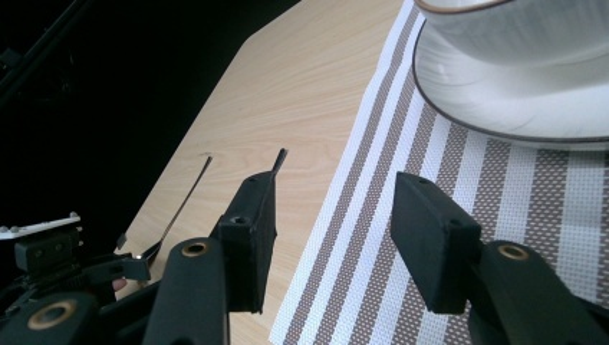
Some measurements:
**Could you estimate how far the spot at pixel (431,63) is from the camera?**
Around 18.7 centimeters.

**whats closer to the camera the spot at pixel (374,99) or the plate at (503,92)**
The plate at (503,92).

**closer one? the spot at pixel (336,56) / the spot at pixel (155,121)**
It's the spot at pixel (336,56).

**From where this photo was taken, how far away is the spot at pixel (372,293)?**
It's roughly 16.3 centimeters from the lens.

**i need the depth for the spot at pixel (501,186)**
14.6 centimeters, roughly.

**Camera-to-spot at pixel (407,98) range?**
22.4 centimeters, roughly.

